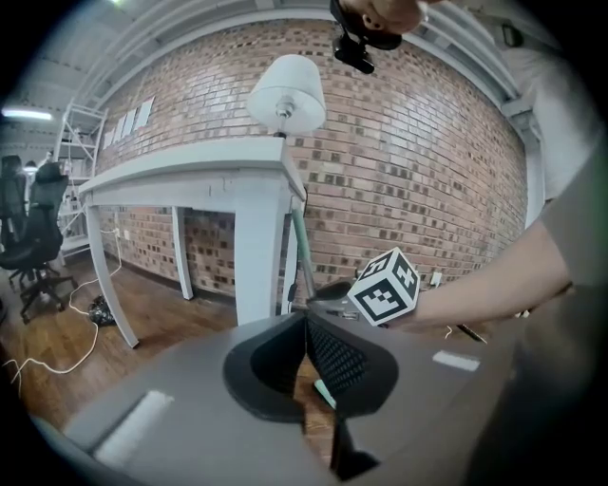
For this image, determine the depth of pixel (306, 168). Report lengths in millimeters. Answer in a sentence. Relative to the camera, pixel (306, 168) sits at a depth of 688 mm.
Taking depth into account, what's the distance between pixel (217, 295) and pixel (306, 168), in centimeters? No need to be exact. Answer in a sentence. The straight-line distance between pixel (217, 295) and pixel (306, 168) is 98 cm.
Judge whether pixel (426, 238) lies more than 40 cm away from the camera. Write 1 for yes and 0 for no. 1
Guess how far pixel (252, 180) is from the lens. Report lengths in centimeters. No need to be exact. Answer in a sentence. The camera sees pixel (252, 180) at a depth of 14 cm.
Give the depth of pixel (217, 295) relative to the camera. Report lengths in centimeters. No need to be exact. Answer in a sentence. Looking through the camera, pixel (217, 295) is about 86 cm away.
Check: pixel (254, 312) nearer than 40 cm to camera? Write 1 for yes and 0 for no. 1
